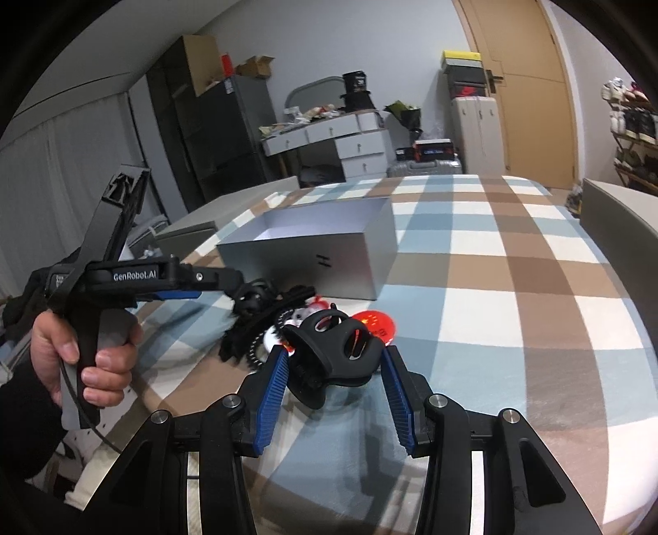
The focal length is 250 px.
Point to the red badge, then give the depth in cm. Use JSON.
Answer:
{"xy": [376, 322], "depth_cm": 18.6}

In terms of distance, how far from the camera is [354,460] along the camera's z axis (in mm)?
111

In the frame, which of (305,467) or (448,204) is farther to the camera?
(448,204)

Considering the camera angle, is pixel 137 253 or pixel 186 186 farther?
pixel 186 186

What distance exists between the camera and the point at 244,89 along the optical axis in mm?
1574

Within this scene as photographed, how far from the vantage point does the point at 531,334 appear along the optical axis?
0.140 metres

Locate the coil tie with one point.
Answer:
(257, 345)

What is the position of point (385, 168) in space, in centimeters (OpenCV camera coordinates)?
(34.8, -82.2, 162.7)

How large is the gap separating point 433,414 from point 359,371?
42 millimetres

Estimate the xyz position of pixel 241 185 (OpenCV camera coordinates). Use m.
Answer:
(-0.858, -0.909, 2.067)

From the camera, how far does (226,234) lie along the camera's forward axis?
522mm

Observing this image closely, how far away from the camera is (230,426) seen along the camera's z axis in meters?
0.061

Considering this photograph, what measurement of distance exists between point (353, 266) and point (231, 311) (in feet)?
0.486

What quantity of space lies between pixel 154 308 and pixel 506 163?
7.860 ft

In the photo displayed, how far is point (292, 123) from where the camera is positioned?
65.84 inches

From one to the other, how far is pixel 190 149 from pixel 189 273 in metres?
2.742

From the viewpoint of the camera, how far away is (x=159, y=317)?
0.968 ft

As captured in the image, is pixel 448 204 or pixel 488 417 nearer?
pixel 488 417

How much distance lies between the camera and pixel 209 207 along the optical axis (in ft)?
2.436
